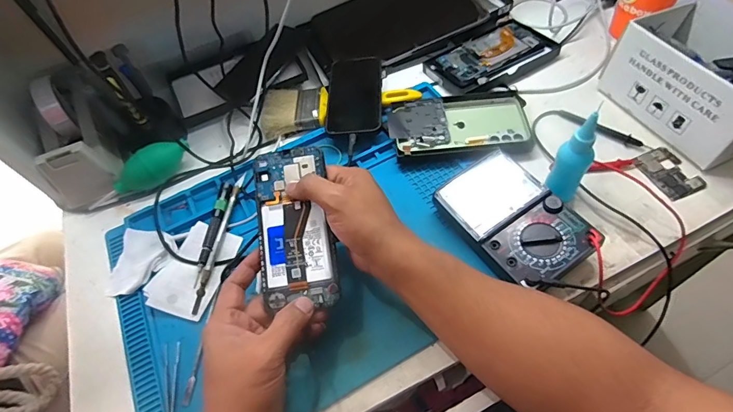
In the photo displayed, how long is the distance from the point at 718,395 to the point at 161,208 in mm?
572

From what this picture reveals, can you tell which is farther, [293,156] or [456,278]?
[293,156]

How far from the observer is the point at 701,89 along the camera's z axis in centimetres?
44.4

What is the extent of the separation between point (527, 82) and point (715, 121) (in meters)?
0.23

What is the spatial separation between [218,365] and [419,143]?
33.5 cm

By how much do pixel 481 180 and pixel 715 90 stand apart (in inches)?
10.20

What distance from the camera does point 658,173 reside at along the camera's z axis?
48.2 cm

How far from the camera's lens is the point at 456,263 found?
1.194ft

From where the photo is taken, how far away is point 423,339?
40.5 centimetres

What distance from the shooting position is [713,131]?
450mm

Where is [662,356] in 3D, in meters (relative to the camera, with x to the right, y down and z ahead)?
(0.761, 0.388, 1.050)

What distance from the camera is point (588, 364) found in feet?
1.04

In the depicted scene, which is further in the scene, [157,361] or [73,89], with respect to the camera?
[73,89]

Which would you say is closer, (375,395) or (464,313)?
(464,313)

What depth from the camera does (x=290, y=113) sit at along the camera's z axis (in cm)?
57.4

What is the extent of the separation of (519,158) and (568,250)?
161 millimetres

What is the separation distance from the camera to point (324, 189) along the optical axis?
0.36 meters

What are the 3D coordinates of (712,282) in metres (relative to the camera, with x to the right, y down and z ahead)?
(0.911, 0.200, 1.076)

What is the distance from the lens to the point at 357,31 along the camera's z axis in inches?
26.80

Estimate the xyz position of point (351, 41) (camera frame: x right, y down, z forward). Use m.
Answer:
(-0.025, -0.270, 0.669)

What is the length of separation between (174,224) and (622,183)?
53.4 cm

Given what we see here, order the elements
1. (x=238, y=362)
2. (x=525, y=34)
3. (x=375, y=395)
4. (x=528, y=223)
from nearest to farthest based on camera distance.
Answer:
1. (x=238, y=362)
2. (x=375, y=395)
3. (x=528, y=223)
4. (x=525, y=34)

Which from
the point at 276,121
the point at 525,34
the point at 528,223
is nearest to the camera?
the point at 528,223
